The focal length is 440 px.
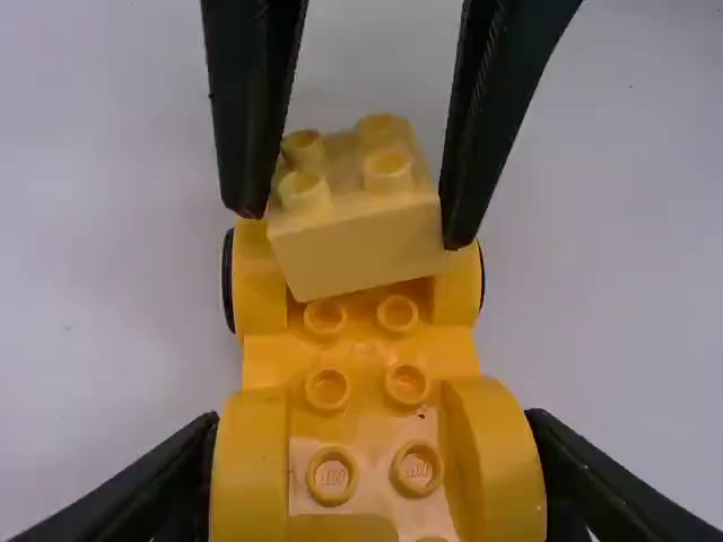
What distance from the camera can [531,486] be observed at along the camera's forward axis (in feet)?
0.243

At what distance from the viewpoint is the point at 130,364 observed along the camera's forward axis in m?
0.107

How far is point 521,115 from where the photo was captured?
2.85 inches

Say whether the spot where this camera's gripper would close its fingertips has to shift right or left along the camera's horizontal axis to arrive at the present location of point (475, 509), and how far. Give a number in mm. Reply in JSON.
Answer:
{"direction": "right", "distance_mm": 17}

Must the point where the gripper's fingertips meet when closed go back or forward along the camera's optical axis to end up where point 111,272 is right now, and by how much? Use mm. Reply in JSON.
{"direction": "forward", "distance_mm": 26}

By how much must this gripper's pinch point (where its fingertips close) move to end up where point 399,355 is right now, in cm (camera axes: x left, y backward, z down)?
(-0.6, -0.3, -1.7)

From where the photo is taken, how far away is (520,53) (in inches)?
2.69

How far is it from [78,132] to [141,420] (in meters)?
0.105

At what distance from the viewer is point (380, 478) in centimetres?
8.4

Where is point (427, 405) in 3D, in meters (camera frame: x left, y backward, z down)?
(-0.012, -0.092, 0.027)

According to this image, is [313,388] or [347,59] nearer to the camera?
[313,388]

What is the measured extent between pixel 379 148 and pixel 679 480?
108 millimetres

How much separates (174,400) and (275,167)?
6.0 centimetres

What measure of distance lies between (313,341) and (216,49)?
0.060 meters

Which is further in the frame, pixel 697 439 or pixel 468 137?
pixel 697 439

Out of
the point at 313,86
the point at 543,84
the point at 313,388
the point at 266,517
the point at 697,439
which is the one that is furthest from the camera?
the point at 543,84

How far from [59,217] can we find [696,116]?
0.837 feet

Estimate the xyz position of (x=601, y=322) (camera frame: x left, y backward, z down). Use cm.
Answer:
(-6.9, -13.1, 1.4)

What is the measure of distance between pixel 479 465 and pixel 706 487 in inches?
2.92

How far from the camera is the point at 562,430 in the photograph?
3.13 inches

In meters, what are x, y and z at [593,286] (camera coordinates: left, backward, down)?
(-0.070, -0.138, 0.003)

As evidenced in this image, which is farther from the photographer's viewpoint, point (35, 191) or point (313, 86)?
point (313, 86)

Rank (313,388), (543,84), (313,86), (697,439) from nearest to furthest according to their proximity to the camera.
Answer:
(313,388) → (697,439) → (313,86) → (543,84)

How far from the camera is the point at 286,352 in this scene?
0.098m

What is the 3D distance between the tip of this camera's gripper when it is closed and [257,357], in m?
0.030

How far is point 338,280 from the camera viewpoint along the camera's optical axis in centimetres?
9.1

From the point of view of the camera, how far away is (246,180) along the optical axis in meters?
0.077
